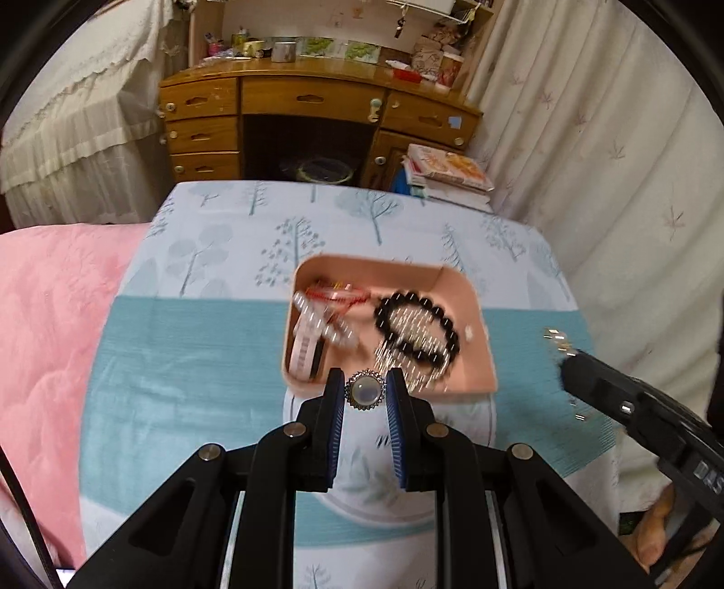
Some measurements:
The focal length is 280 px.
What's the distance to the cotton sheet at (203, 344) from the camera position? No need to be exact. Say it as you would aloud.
two hundred thirty-four millimetres

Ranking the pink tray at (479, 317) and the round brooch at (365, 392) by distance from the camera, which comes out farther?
the pink tray

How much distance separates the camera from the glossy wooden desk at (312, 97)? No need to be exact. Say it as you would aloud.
seven hundred twenty-four millimetres

